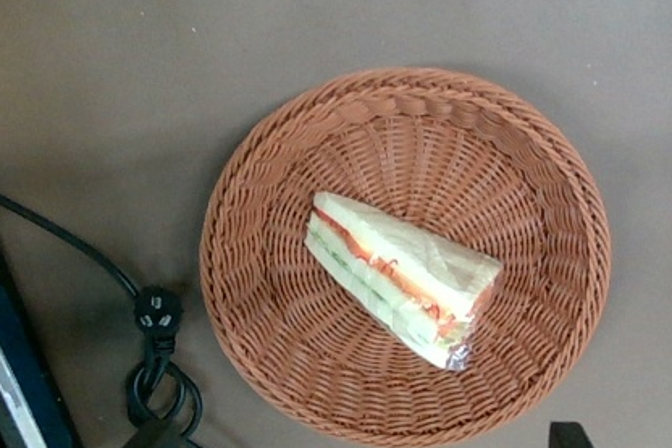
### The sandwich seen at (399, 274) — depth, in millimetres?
402 millimetres.

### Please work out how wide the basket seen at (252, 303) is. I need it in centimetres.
29.0 centimetres.

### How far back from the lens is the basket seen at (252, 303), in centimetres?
48.0 centimetres.

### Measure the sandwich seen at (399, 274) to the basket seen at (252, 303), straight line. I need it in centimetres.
14.1 centimetres.

